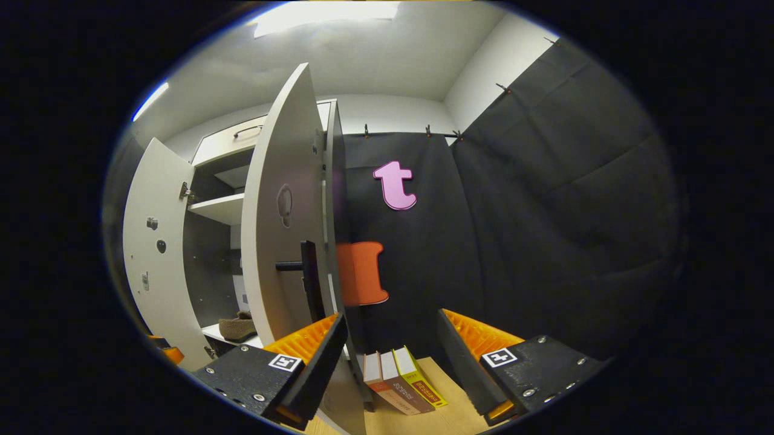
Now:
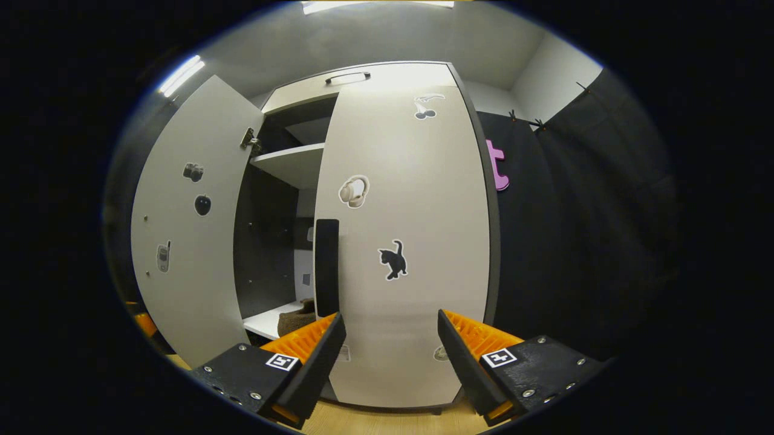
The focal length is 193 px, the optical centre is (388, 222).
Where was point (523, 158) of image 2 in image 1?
[434, 174]
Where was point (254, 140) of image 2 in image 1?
[188, 192]
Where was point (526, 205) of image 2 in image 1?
[434, 220]
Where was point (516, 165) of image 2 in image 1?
[425, 182]
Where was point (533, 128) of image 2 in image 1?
[450, 140]
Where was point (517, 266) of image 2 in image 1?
[430, 278]
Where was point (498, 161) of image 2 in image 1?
[405, 180]
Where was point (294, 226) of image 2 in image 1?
[229, 256]
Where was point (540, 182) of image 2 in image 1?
[450, 195]
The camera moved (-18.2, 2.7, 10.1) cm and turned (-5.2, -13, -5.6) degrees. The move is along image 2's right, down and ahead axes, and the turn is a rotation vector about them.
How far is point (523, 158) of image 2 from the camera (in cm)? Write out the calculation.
Match in image 1: (434, 174)
Lens distortion: too large to triangulate
Estimated depth: about 65.9 cm
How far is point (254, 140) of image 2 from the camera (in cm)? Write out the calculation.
Match in image 1: (188, 192)
Lens distortion: too large to triangulate
Estimated depth: about 35.2 cm
